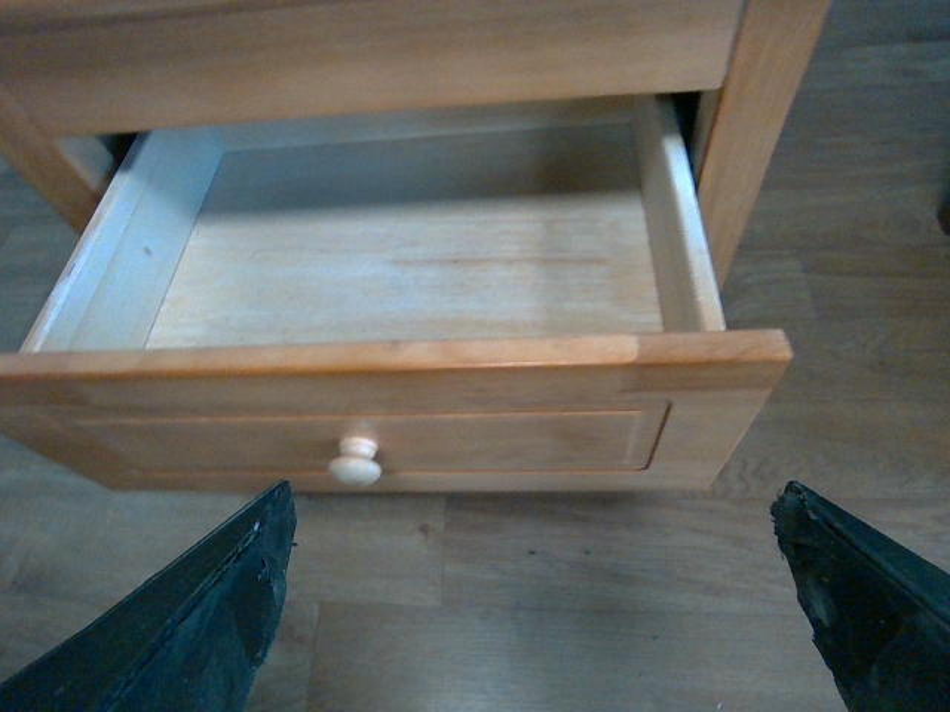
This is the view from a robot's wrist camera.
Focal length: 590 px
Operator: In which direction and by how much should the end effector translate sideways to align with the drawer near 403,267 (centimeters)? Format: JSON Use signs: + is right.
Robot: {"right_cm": -5.9}
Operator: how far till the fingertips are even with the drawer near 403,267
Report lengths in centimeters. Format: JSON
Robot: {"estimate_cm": 30.8}
